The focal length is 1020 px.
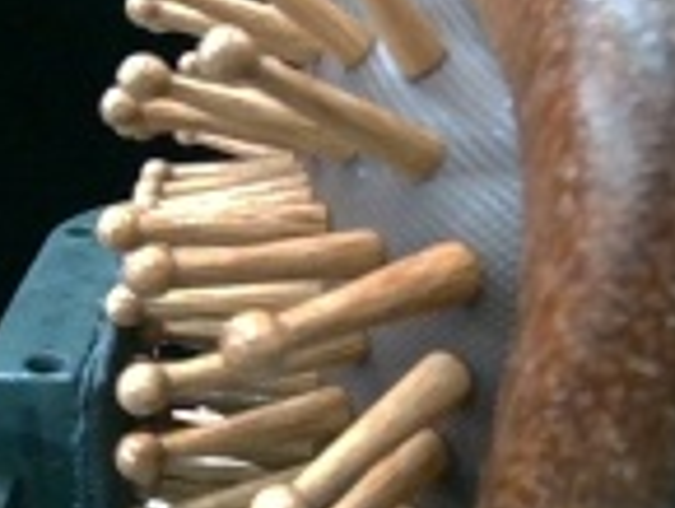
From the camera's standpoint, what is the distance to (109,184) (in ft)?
4.380

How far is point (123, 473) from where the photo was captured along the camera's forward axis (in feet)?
0.275

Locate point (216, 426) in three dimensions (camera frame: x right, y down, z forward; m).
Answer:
(-0.010, 0.015, 0.086)

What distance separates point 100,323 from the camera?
0.286 feet

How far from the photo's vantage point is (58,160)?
1289mm

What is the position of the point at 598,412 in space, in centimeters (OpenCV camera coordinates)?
(1.6, 1.0, 6.3)

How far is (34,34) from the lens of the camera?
1.254 metres

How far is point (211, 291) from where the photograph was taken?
0.291ft

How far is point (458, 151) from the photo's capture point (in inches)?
3.30

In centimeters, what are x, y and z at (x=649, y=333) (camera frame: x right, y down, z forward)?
(1.9, 0.5, 6.2)

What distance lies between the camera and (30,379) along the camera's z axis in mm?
79

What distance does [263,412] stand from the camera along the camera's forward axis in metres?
0.087
